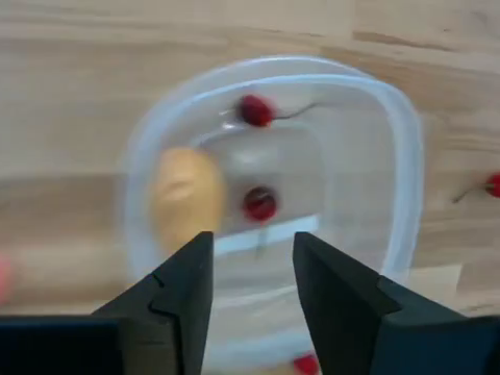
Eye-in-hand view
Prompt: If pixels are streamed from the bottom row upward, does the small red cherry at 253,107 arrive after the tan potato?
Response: yes

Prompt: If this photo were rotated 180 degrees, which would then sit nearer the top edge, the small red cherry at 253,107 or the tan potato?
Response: the tan potato

